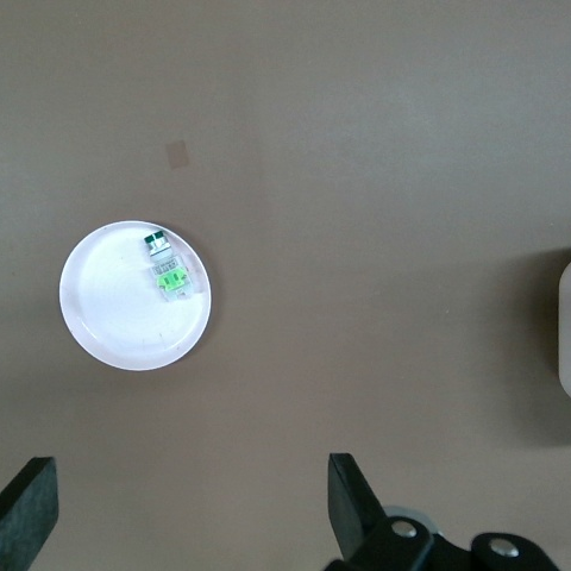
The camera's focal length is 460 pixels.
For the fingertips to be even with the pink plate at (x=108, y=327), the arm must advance 417 mm.
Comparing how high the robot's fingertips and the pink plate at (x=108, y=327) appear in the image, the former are lower.
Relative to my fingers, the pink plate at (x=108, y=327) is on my left.
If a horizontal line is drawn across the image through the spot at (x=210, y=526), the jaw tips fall above it.
